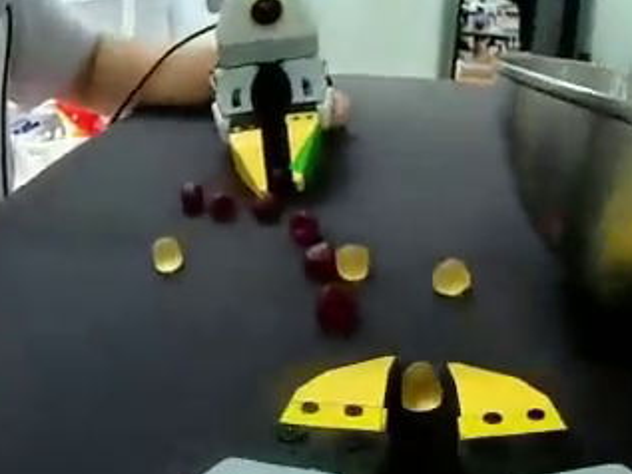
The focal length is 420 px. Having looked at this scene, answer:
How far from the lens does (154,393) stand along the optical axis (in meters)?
0.117

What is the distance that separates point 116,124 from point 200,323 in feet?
1.013

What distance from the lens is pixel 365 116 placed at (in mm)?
410

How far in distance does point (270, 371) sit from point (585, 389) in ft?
0.328

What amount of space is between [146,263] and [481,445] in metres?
0.154

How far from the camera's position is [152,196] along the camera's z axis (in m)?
0.239

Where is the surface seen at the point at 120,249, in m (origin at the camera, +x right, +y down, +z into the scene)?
(-0.094, 0.010, 0.187)

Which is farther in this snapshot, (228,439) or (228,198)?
(228,198)

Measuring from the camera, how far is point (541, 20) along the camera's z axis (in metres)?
0.717

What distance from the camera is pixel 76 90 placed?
41.3 cm

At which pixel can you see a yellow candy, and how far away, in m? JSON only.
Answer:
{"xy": [421, 385], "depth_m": 0.112}

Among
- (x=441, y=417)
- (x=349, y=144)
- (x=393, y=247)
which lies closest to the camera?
(x=441, y=417)

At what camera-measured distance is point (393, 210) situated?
0.228 m

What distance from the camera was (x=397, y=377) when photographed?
11.1cm

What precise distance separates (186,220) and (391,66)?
5.563 feet

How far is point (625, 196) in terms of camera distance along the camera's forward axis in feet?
0.255

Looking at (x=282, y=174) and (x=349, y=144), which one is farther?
(x=349, y=144)

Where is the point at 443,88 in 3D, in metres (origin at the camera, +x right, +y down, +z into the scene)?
(0.188, -0.222, 0.581)
